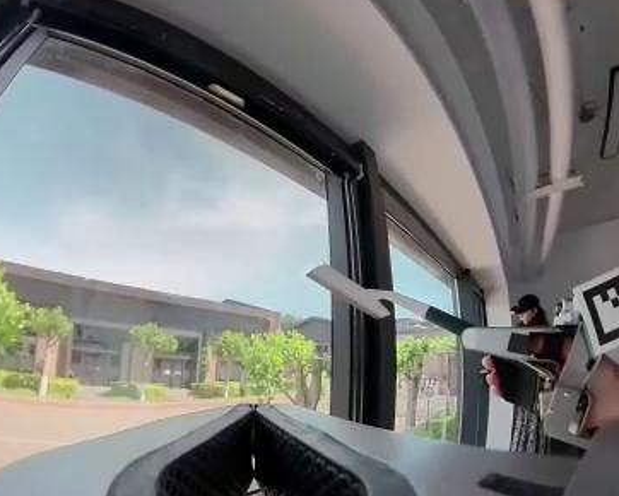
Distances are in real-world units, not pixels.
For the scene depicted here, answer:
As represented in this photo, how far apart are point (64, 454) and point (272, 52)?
0.711m

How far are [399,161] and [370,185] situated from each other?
0.252m

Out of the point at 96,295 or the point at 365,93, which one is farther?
the point at 365,93

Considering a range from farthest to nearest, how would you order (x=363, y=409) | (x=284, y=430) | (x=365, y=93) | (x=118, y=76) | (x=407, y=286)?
(x=407, y=286) → (x=365, y=93) → (x=363, y=409) → (x=118, y=76) → (x=284, y=430)

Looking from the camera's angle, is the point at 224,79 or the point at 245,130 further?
the point at 245,130

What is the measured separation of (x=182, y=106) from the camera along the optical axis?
1.575 ft

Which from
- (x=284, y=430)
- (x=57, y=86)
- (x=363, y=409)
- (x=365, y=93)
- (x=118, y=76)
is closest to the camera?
(x=284, y=430)

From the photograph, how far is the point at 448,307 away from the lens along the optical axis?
5.627ft

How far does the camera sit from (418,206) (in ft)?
3.869

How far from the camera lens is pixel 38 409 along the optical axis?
0.176 meters

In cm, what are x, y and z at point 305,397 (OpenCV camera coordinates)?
(0.1, 33.8, 53.2)

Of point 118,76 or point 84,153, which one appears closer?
point 84,153

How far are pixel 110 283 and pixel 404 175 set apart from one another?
3.255 ft

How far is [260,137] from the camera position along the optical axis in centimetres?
63.4

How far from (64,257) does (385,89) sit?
0.784 m

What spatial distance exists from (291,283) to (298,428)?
506 mm

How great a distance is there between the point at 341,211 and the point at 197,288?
1.483ft

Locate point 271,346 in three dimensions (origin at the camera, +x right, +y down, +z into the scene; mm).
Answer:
(-74, 201, 498)

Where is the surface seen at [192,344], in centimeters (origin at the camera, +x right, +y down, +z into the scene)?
(-19.1, 16.1, 37.8)

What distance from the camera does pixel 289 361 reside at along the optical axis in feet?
1.722

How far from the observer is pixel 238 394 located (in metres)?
0.415

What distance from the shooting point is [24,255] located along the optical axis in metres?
0.217

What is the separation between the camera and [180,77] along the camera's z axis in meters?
0.398
